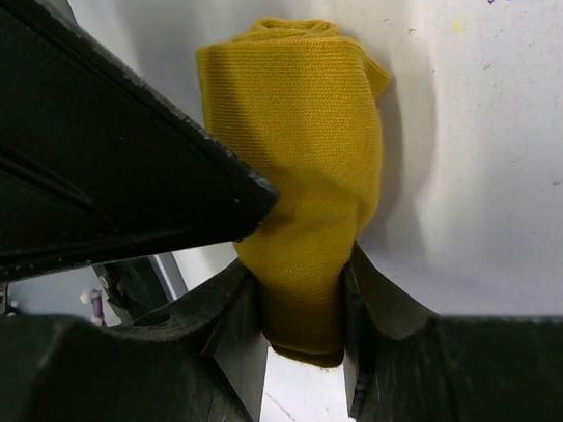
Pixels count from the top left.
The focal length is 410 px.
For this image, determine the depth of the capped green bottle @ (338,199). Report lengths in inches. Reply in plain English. I can't answer that: there isn't a capped green bottle in the photo.
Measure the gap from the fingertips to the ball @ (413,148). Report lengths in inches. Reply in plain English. I can't see the ball here.
